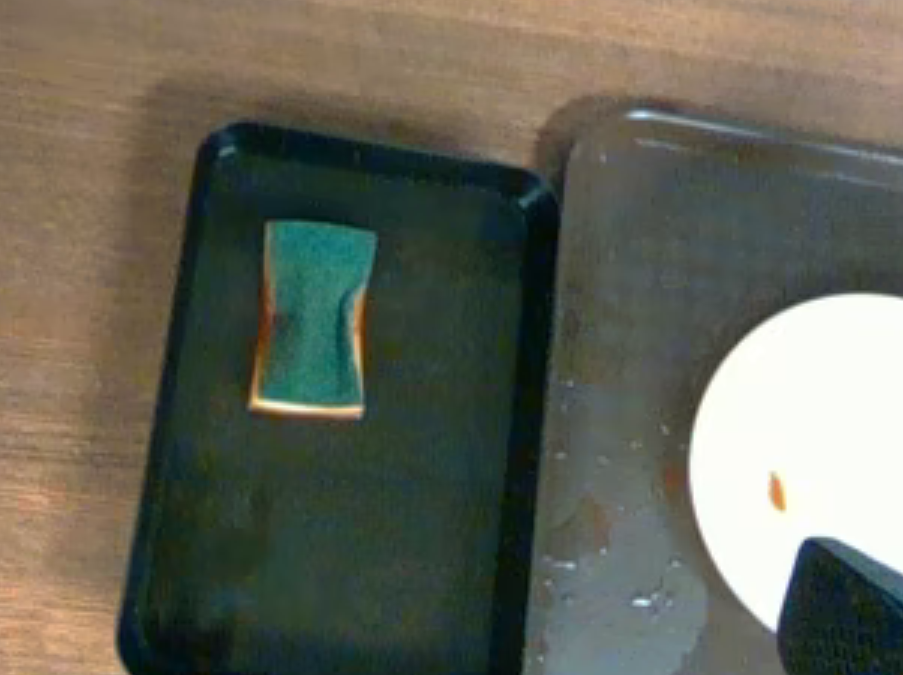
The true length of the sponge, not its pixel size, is ten centimetres.
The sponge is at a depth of forty-nine centimetres.
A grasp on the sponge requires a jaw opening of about five centimetres.
